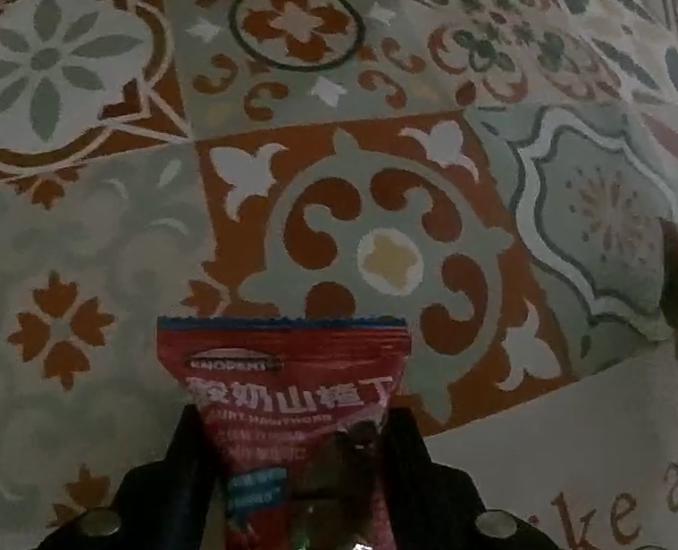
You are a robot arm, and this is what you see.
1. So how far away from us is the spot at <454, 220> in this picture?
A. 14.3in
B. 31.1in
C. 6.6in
C
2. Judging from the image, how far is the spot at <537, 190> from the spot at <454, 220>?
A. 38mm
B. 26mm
A
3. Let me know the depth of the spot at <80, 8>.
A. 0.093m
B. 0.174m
B
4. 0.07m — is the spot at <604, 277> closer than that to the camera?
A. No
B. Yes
A
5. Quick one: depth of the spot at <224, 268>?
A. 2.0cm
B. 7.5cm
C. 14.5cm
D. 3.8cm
C
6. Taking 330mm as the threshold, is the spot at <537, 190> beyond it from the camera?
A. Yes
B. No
B
